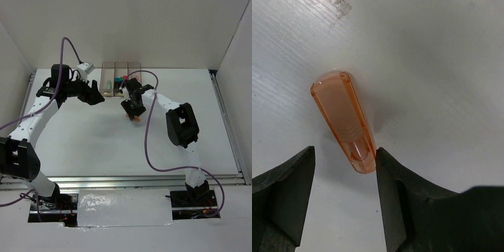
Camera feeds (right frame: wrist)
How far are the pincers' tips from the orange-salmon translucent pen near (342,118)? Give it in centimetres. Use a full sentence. Measured from the fingertips, the orange-salmon translucent pen near (342,118) is 2.5 centimetres away.
